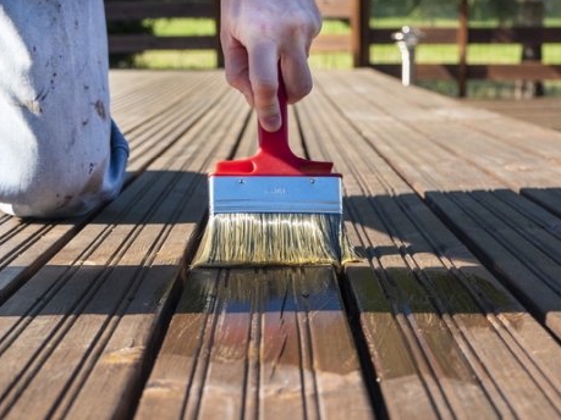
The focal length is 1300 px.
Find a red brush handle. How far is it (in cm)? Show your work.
Location: (274, 153)
Opposite edges: (212, 173), (331, 162)
Apparent size = √((331 − 212)² + (173 − 162)²) = 120 px
Real size ≈ 9.0 cm
Distance from the camera = focal length × real size ÷ apparent size = 1300 × 9.0 ÷ 120 = 97.5 cm
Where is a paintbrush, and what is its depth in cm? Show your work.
Location: (274, 209)
Opposite edges: (205, 231), (340, 187)
Apparent size = √((340 − 205)² + (231 − 187)²) = 142 px
Real size ≈ 10.7 cm
Distance from the camera = focal length × real size ÷ apparent size = 1300 × 10.7 ÷ 142 = 98.0 cm
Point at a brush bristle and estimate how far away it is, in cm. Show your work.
Location: (274, 241)
Opposite edges: (201, 242), (348, 238)
Apparent size = √((348 − 201)² + (242 − 238)²) = 147 px
Real size ≈ 11.2 cm
Distance from the camera = focal length × real size ÷ apparent size = 1300 × 11.2 ÷ 147 = 99.0 cm
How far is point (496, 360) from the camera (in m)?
0.802
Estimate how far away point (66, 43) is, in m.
1.111
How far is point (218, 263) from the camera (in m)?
0.981
